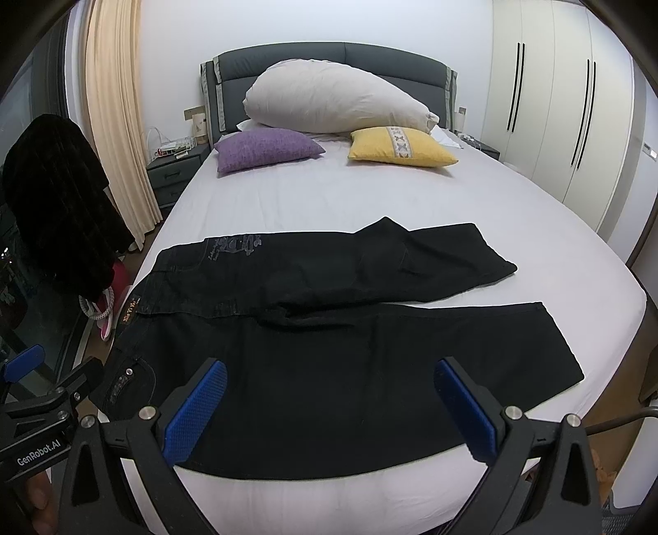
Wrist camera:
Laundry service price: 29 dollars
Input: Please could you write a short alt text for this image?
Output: A garment lies spread out on a bed in a bedroom, seen between gripper jaws.
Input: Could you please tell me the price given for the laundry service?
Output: 29 dollars
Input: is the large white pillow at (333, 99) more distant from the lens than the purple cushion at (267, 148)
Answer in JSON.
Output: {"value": true}
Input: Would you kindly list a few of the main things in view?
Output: Bed, pillows, black trousers, wardrobe, curtain, gripper jaws
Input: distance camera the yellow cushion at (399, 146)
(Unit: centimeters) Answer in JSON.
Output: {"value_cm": 85.3}
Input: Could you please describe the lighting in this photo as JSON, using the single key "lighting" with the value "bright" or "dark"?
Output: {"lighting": "bright"}
